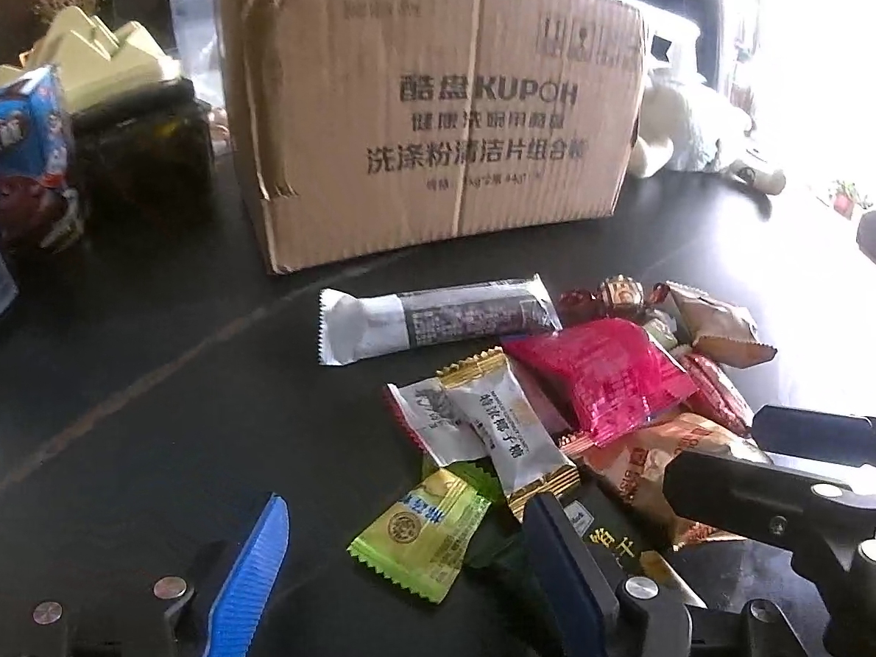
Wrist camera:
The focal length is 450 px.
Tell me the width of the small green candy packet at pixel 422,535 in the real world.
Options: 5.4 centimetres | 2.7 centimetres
2.7 centimetres

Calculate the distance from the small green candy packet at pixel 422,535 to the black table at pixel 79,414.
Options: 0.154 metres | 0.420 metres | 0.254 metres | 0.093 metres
0.154 metres

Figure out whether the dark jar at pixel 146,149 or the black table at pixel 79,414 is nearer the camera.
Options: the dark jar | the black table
the black table

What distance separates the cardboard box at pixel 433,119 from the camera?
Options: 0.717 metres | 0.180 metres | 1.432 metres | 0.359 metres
0.180 metres

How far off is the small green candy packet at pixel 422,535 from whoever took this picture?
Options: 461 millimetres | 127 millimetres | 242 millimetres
127 millimetres

